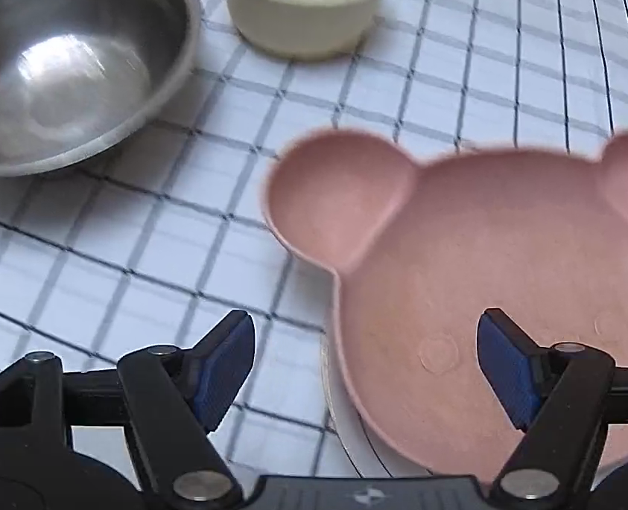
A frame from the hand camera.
The depth at point <413, 339> is 25 centimeters.
The depth of point <574, 125> exceeds that of point <151, 336> by 9 centimeters.
In camera coordinates, point <288, 436> has a depth of 25 centimeters.
The distance between the lens and point <481, 81> is 37 centimeters.
Measured in 3D, the distance from point <591, 387> to point <481, 81> is 33 centimeters.
In the depth comparison of point <156, 183> and point <591, 387>, the closer one is point <591, 387>.
Between point <288, 436> and point <156, 183>, the distance is 16 centimeters.
A string stretched from point <151, 336> to point <574, 125> would measure 31 centimeters.
